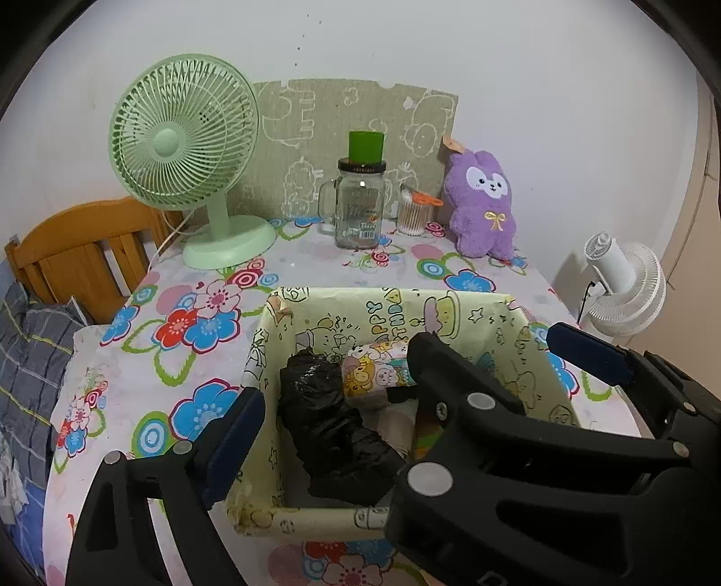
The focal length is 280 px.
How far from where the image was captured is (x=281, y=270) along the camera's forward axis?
38.8 cm

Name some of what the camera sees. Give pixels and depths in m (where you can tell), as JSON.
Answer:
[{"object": "purple plush", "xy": [485, 203], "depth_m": 0.420}, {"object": "white fan", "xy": [627, 284]}, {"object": "yellow cartoon tissue pack", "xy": [374, 374], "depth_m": 0.186}, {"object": "pale yellow cartoon-print box", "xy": [392, 311], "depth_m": 0.208}, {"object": "green fan", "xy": [185, 140], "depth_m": 0.217}, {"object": "glass jar", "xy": [361, 208]}]

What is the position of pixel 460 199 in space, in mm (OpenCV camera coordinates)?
(172, -205, 440)

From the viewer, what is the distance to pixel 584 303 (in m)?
0.560

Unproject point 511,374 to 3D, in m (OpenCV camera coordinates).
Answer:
(0.117, 0.047, 0.194)

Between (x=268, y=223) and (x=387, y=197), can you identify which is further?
(x=387, y=197)

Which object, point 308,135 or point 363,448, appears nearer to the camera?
point 363,448

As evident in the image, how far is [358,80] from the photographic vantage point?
36.1cm

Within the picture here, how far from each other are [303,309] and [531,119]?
61.4 cm

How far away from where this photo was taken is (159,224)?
446mm

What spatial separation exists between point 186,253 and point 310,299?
1.113 ft

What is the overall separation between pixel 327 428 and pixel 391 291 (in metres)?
0.105

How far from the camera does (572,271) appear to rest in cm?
68.6

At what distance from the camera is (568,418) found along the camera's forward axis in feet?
0.421

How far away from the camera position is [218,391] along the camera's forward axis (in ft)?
0.766

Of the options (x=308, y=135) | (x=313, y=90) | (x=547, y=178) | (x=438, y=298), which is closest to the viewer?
(x=438, y=298)

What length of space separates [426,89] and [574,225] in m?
0.542

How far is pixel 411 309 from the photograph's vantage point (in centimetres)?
20.9
